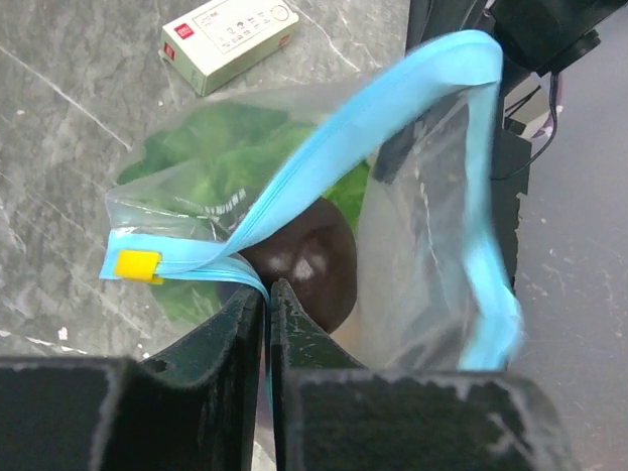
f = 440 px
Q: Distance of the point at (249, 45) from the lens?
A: 0.369 meters
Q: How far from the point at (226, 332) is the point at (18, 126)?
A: 0.328 meters
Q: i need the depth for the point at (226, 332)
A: 0.095 meters
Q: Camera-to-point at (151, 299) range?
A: 0.323 meters
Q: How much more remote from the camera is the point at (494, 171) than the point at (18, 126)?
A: 0.135 meters
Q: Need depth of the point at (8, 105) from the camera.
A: 0.324 meters
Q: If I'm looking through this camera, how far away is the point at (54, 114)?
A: 0.334 meters
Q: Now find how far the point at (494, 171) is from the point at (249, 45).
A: 0.273 meters
